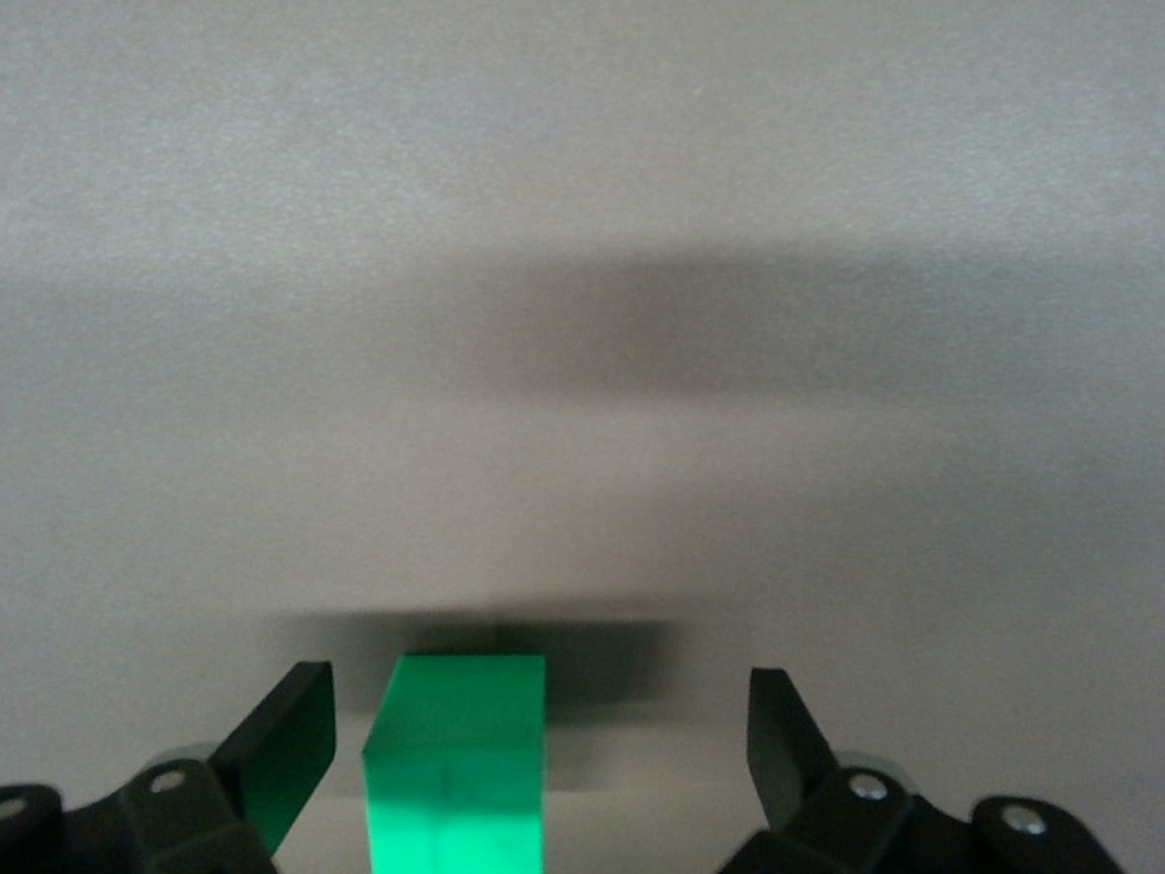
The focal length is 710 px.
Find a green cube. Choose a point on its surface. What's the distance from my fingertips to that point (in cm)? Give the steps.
Where the fingertips would meet: pixel (543, 711), depth ≈ 16.4 cm
Green cube: pixel (455, 756), depth ≈ 13.6 cm
Forward = object depth - fingertip depth = 13.6 - 16.4 = -2.8 cm
Right of the fingertips ≈ -1.5 cm
Down from the fingertips ≈ -0.2 cm
Total distance = √(forward² + right² + down²) = √((-2.8)² + (-1.5)² + (-0.2)²) = 3.2 cm
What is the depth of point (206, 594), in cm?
16.9
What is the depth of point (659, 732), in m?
0.180
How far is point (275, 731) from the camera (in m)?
0.123
